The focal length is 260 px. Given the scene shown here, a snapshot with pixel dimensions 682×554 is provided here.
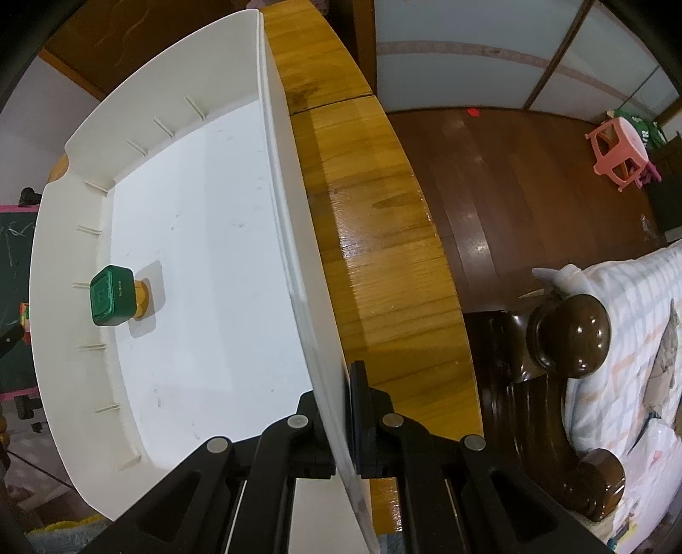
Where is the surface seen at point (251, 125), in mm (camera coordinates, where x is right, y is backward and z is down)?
(-71, -159, -134)

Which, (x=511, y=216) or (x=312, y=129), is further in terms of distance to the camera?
(x=511, y=216)

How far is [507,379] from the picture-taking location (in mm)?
344

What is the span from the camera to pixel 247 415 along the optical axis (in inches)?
5.81

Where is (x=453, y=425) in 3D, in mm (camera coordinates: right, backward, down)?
(65, -136, 75)

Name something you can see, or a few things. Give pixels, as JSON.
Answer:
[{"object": "white bin", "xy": [277, 171]}, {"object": "green-capped bottle", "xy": [113, 296]}]

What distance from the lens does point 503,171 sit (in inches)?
30.20

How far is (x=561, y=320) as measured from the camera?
0.24 meters

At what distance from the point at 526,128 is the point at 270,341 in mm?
1300

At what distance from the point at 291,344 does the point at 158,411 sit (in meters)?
0.13

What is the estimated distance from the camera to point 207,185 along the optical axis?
16.0cm

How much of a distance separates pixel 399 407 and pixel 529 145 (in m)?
1.20

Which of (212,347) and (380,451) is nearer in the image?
(380,451)

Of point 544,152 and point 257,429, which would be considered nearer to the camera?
point 257,429

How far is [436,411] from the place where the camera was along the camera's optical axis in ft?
0.45

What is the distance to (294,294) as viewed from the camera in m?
0.07

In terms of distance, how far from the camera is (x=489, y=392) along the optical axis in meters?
0.44

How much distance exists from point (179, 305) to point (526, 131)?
131.6cm
